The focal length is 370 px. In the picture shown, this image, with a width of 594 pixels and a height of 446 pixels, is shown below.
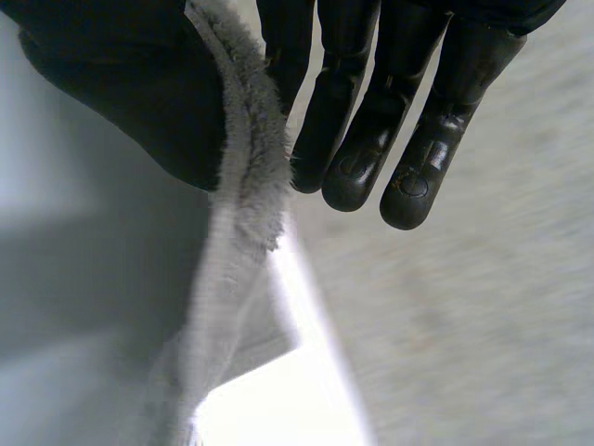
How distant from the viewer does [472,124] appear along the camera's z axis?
535 mm

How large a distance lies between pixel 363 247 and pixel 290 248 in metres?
0.118

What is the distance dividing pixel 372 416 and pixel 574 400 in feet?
0.920

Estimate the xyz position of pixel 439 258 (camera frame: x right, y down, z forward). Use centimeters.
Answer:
(22.0, 5.9, 55.1)

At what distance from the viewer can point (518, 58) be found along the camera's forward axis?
517mm

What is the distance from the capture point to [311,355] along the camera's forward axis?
529 mm

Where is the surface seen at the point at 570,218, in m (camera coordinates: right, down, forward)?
(0.379, -0.002, 0.496)

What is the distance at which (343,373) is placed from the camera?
0.594 metres

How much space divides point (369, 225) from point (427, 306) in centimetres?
15.1

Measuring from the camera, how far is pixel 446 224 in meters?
0.548

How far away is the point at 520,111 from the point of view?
0.515 metres

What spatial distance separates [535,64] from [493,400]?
0.485 m

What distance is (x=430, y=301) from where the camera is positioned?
0.556 m

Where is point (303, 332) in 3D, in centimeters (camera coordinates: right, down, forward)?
(1.5, 16.2, 53.0)

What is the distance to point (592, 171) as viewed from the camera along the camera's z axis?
48.7 cm

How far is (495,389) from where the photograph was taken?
0.528 meters

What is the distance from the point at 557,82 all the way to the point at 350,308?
0.441m

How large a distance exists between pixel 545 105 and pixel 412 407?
485 millimetres
